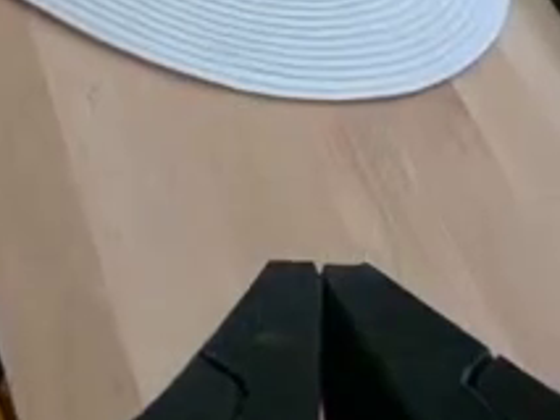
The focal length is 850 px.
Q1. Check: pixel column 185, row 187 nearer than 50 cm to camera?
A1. yes

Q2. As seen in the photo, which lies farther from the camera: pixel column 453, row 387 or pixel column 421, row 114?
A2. pixel column 421, row 114

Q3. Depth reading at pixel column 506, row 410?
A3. 6.7 cm

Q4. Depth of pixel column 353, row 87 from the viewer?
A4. 34.5 cm

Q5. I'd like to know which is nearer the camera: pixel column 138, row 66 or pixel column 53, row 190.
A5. pixel column 53, row 190

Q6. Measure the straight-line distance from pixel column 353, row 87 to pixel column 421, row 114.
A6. 3.4 cm

